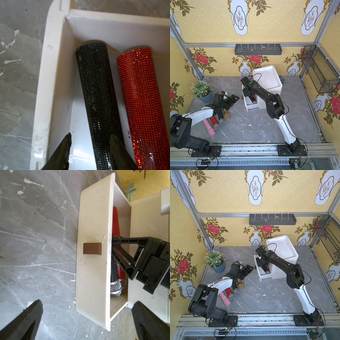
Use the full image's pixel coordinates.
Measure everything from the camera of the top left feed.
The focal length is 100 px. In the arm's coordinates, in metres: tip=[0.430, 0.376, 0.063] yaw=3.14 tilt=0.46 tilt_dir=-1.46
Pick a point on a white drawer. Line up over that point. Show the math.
White drawer: at (53, 61)
Where the gripper would land: (89, 134)
Error right in the image ≈ -0.029 m
Error up in the image ≈ 0.068 m
Image right, in the arm's axes = (cos(yaw), sin(yaw)) = (cos(3.14), sin(3.14)) = (-1.000, 0.002)
Image up, in the arm's axes = (-sin(yaw), cos(yaw)) = (-0.002, -1.000)
Move = error right * image right + error up * image up = -0.029 * (-1.000, 0.002) + 0.068 * (-0.002, -1.000) = (0.029, -0.068) m
Goal = tip + move = (0.430, 0.376) + (0.029, -0.068) = (0.459, 0.308) m
Distance to move = sqrt(0.029^2 + (-0.068)^2) = 0.074 m
Already lined up (within 0.02 m)? 0.074 >= 0.02, so no
